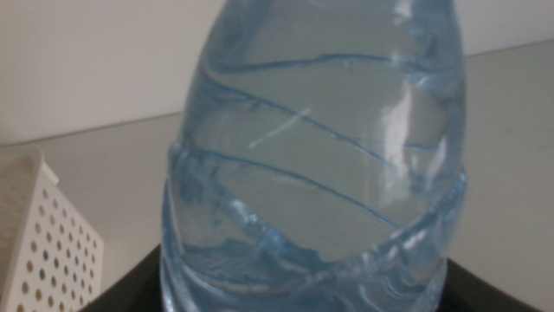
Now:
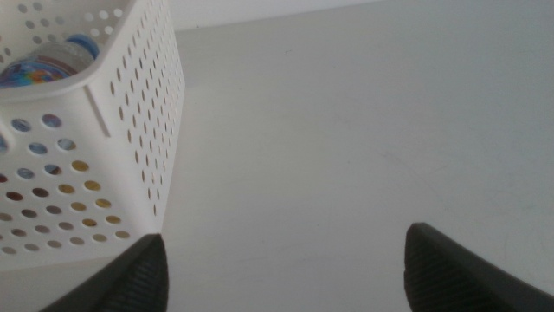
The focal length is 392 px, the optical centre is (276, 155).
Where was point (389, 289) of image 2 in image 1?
out of view
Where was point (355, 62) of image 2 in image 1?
[277, 199]
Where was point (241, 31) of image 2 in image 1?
[153, 119]
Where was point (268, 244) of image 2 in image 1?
out of view
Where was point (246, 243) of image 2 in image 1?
out of view
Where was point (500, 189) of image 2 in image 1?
out of view
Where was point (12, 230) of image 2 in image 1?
out of view
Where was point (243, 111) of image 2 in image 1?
hidden
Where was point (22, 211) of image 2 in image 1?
out of view
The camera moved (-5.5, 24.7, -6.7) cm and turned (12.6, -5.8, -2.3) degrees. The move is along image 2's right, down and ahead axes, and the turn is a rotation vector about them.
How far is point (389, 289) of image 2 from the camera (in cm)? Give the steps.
In image 1: out of view, so can't triangulate
Depth: about 23.8 cm
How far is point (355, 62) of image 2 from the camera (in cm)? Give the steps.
In image 1: (277, 199)
Lens distortion: small
Without the rotation = (277, 199) rotated by (-12.6, 5.8, 2.3) degrees = (314, 291)
Parallax in y = 291 - 62 = 229 px
Pixels from centre = 291 - 155 = 136 px
Depth = (focal length * move down - pixels from centre * move ahead) / parallax = (392 * 24.7 - 136 * (-6.7)) / 229 = (9682.4 - (-911.2)) / 229 = 10593.6 / 229 = 46.3 cm
